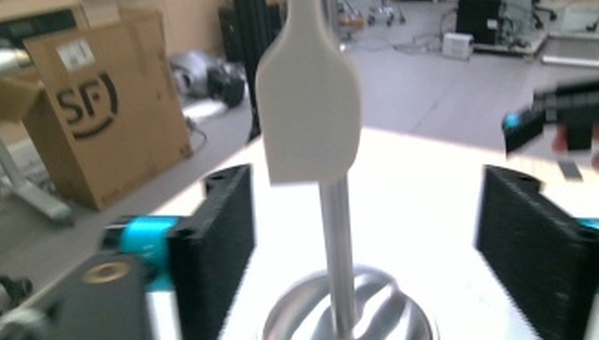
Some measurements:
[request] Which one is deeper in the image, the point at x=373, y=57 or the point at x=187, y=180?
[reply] point at x=373, y=57
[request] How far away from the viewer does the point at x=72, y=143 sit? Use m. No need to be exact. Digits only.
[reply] 1.5
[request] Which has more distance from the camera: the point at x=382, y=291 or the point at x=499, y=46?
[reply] point at x=499, y=46
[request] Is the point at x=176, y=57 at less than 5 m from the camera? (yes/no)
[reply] yes
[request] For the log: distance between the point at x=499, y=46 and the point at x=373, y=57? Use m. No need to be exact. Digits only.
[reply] 0.9
